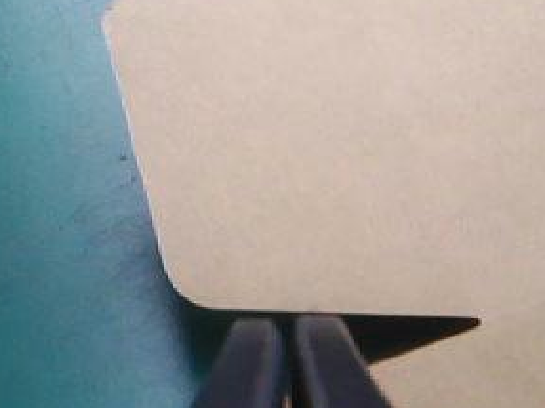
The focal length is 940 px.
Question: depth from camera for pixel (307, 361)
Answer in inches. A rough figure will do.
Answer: 4 inches

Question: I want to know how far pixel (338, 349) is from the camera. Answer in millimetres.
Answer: 106 millimetres

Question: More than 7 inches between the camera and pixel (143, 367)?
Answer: yes

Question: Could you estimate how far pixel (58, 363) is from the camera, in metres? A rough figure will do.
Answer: 0.36 metres

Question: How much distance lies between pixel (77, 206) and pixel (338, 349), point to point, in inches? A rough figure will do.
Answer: 12 inches

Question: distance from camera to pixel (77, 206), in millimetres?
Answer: 403 millimetres

